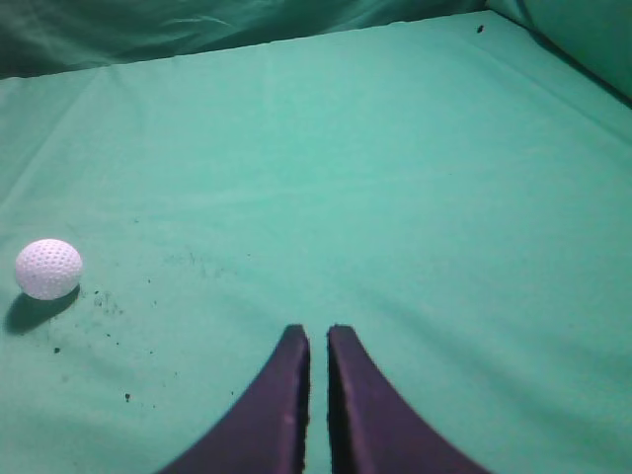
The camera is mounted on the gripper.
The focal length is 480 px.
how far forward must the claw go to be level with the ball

0.176m

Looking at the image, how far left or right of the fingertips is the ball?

left 0.166m

